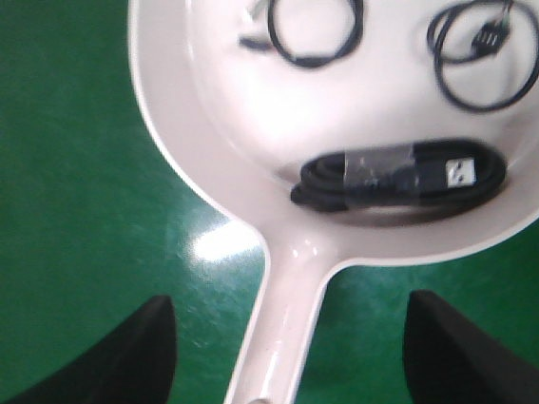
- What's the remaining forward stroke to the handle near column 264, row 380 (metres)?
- Something like 0.073m.
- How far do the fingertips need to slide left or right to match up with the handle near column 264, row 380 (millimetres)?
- My estimate is 11mm to the left.
